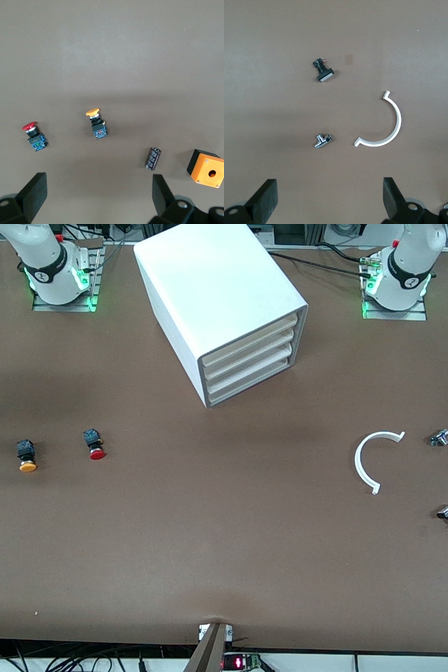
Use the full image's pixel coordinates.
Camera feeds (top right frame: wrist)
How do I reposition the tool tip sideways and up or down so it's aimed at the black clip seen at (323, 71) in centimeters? Left: 4.5 centimeters, then up: 15.2 centimeters
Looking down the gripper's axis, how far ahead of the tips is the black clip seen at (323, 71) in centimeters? 37.1 centimeters
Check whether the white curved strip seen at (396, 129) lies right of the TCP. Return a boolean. True
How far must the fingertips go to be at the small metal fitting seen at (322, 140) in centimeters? 39.7 centimeters
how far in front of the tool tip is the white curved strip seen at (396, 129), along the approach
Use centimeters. 38.2 centimeters
